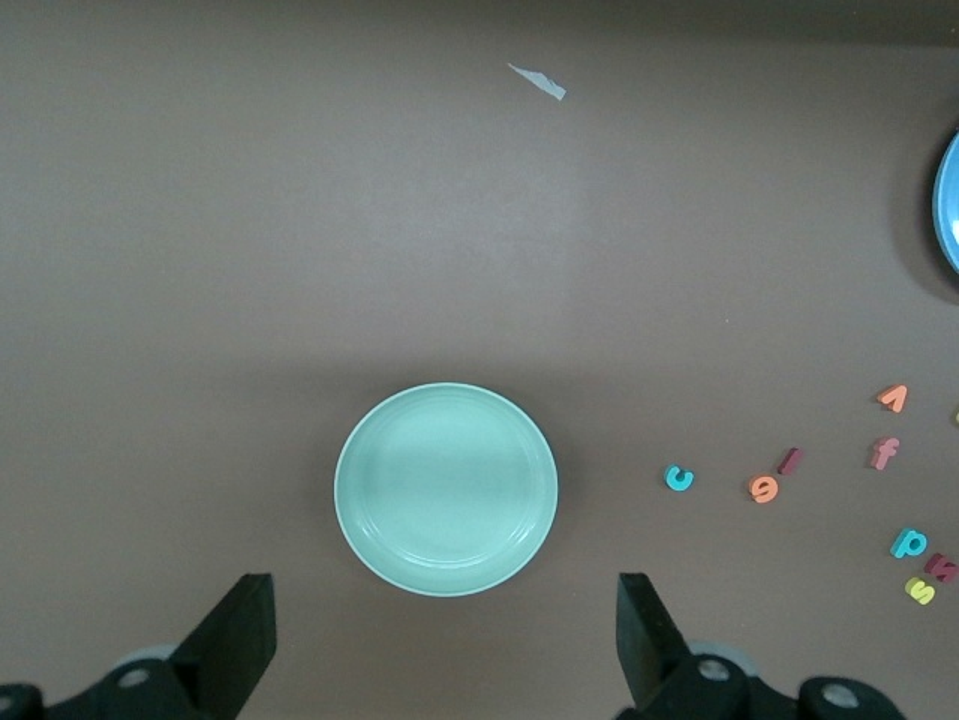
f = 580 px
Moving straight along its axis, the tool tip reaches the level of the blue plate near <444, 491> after 364 millimeters.
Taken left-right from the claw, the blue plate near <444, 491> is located 27 millimeters left.
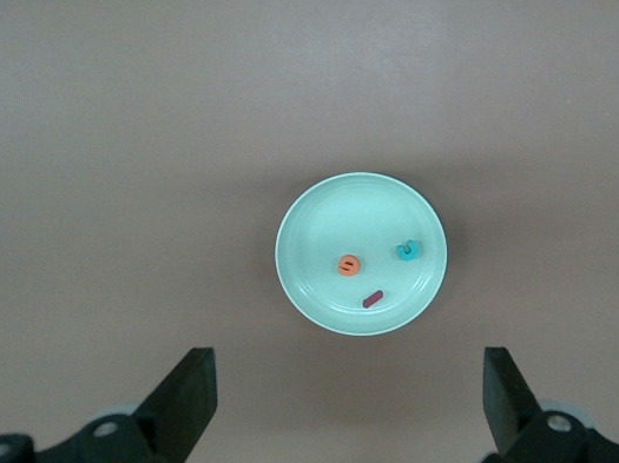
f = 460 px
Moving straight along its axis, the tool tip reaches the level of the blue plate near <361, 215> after 375 millimeters.
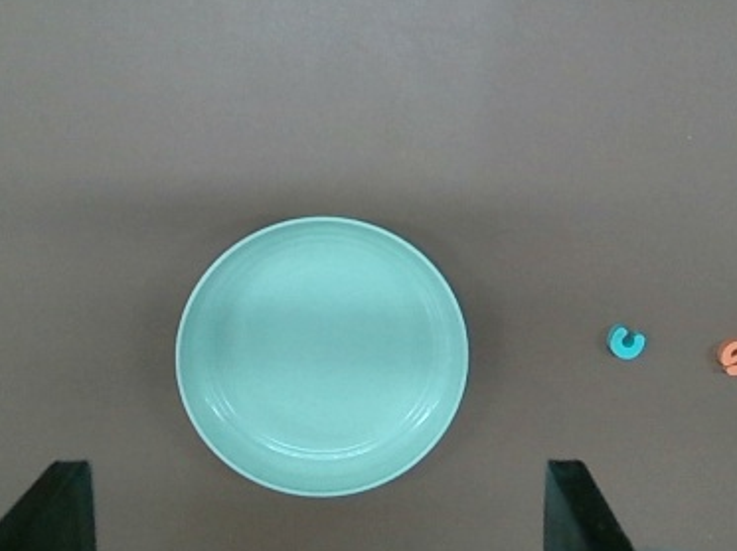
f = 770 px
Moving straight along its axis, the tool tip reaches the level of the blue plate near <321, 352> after 367 millimeters.
